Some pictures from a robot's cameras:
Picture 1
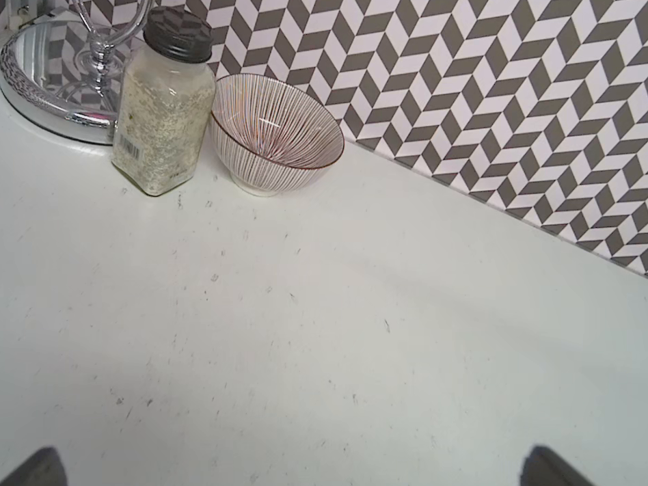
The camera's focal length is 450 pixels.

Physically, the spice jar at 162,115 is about 12.4 cm in length.
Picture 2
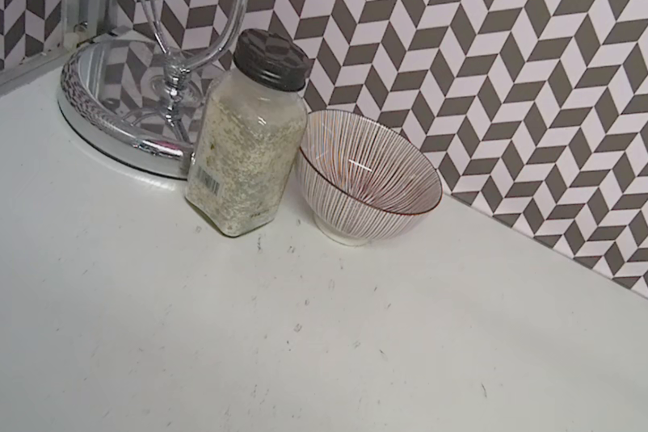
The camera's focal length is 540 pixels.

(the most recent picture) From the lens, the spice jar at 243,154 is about 32.4 cm away.
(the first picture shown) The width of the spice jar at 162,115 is 5.9 cm.
